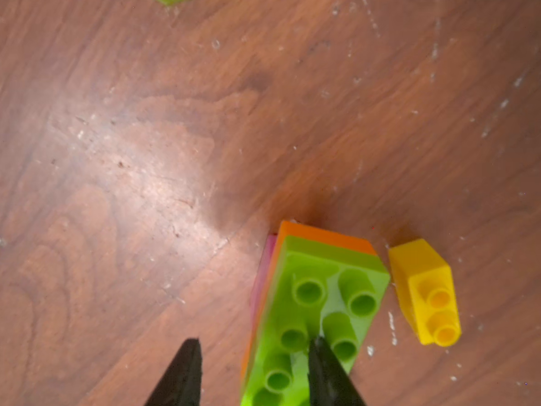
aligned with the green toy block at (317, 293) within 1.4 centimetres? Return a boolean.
false

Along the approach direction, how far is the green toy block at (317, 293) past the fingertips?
0.6 centimetres

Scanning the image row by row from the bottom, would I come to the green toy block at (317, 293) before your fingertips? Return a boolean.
false

